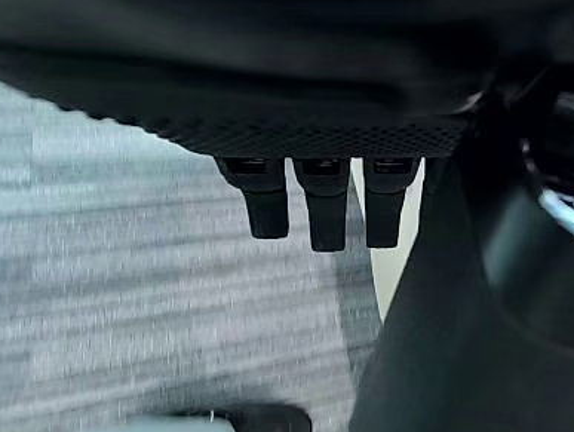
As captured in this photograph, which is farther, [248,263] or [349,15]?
[248,263]

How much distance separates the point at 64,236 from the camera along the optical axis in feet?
2.083

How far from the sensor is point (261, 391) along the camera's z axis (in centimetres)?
58.5

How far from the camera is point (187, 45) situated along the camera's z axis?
5.4 cm

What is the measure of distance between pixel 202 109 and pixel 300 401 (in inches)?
22.68

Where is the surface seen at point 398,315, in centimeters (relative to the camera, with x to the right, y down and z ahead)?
(1.8, 1.7, 7.3)

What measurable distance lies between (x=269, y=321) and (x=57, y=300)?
9.92 inches

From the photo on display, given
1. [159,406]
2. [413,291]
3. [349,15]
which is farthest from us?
[159,406]

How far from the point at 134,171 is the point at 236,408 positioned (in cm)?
33.7

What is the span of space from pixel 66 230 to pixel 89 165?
0.297 ft

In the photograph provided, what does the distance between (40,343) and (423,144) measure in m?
0.623

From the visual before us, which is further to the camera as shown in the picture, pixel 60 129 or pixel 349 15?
pixel 60 129

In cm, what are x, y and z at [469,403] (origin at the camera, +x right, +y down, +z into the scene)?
(2.5, 2.6, 5.9)

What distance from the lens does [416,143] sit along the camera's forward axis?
0.266ft

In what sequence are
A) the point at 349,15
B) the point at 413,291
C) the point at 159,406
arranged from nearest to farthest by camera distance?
the point at 349,15 < the point at 413,291 < the point at 159,406

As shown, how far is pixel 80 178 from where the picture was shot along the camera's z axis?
25.81 inches

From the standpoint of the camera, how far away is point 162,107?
0.065 metres

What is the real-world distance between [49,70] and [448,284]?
0.188 ft

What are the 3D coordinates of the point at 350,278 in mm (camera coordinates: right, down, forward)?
(90, 87, 626)

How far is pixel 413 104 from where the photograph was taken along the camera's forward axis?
59 mm

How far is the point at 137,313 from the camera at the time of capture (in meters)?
0.609

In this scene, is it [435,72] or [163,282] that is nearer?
[435,72]

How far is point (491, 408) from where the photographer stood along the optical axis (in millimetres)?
57
